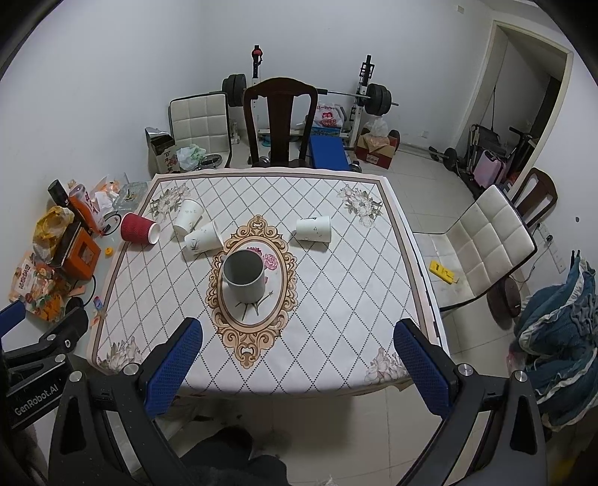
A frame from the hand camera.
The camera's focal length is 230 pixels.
the table at (336, 322) to the spot at pixel (397, 164) straight line: 2.32 m.
direct distance the spot at pixel (139, 358)–the spot at pixel (240, 443): 0.59 m.
the spot at pixel (333, 138)–the spot at pixel (461, 208) distance: 1.52 m.
more remote of the spot at pixel (461, 208) and the table at (336, 322): The spot at pixel (461, 208).
the spot at pixel (333, 138) z-depth: 1.86 m.
depth reading for the spot at pixel (167, 98): 1.06 m.
